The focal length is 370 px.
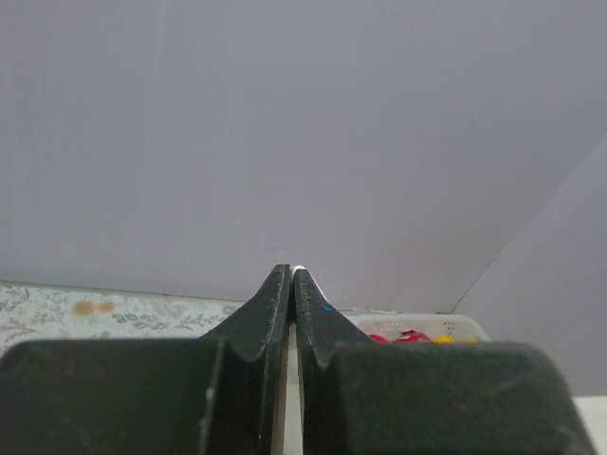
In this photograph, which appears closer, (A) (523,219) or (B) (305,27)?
(B) (305,27)

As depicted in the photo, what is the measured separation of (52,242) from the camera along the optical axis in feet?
2.252

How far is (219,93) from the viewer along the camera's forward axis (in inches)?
22.34

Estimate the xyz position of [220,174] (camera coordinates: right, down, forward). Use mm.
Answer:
(-133, -99, 655)

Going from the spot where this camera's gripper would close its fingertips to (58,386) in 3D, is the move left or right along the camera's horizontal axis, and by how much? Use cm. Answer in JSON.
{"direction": "left", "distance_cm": 1.9}

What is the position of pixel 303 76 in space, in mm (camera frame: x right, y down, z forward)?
(11, -238, 569)

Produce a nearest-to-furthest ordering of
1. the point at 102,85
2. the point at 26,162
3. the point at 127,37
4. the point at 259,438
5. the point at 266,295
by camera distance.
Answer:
the point at 259,438
the point at 266,295
the point at 127,37
the point at 102,85
the point at 26,162

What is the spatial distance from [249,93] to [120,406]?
23.31 inches

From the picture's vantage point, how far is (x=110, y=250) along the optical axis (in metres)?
0.719

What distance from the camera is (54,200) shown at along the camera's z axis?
24.95 inches

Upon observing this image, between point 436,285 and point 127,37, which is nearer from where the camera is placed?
point 127,37

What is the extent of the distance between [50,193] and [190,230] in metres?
0.240

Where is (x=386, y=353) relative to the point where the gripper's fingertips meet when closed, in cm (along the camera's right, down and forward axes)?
(1.0, -0.7, -11.6)

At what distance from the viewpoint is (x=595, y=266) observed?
0.705 metres

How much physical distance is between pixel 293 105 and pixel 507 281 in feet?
2.170

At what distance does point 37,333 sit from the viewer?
0.645 m

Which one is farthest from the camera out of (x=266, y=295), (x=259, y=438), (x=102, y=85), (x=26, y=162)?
(x=26, y=162)

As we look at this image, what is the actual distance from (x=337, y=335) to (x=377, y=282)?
0.854 metres

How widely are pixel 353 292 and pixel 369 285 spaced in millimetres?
43

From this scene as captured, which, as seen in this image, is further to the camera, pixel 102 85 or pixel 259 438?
pixel 102 85

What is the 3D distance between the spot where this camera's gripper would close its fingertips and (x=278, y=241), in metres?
0.624

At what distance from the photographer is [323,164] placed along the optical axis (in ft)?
2.208

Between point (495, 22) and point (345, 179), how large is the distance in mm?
336

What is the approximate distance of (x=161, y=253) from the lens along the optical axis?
0.744 metres

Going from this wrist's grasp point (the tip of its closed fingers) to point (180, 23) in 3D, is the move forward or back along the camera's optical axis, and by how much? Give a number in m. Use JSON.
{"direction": "forward", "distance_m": 0.351}

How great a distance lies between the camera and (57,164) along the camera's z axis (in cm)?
59.5

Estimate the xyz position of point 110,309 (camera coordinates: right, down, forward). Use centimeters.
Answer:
(-36.5, 15.4, 72.6)
